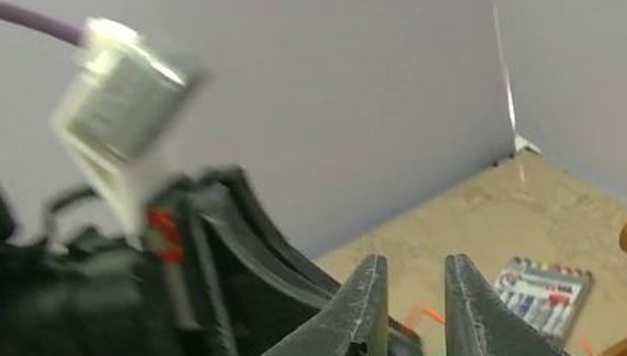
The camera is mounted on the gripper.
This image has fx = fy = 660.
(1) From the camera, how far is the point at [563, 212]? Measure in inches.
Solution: 31.2 in
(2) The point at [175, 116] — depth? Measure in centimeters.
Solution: 25.0 cm
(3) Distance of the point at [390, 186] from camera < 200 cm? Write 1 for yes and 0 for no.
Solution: 1
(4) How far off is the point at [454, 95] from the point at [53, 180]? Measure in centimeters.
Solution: 51.2 cm
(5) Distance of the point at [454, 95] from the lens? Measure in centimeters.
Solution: 91.5 cm
